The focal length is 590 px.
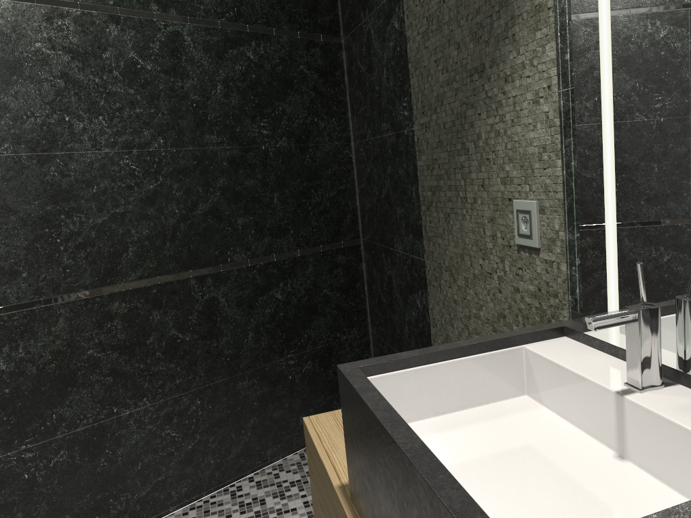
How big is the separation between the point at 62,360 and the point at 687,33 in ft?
8.02

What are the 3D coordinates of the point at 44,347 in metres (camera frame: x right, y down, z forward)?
(-1.15, 0.34, 2.49)

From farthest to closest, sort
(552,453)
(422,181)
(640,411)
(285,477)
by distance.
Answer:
(285,477)
(422,181)
(552,453)
(640,411)

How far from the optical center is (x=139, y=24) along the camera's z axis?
8.66 feet

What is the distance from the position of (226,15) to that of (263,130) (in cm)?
54

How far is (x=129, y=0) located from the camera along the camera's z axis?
2.61 m

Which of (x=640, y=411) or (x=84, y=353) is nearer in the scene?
(x=640, y=411)

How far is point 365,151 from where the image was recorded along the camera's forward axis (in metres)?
3.18

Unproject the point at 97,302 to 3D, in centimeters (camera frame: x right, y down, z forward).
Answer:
(-100, 18, 260)

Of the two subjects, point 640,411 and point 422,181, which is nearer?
point 640,411

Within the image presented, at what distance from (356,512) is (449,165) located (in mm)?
1240

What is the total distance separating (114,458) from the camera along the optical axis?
268 cm

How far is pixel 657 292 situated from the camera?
3.56 ft

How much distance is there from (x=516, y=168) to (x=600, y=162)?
436 mm

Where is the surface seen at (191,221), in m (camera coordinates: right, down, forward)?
(-0.69, -0.17, 2.83)

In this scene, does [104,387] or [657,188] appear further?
[104,387]

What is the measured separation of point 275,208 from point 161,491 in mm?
1411

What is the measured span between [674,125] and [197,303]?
231 centimetres

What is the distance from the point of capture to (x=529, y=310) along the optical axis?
1.67m

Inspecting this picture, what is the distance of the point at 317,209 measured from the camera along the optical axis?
328 cm

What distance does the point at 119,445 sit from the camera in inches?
106

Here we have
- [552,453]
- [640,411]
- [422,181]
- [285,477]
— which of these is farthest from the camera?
[285,477]

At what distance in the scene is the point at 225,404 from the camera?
2991 mm
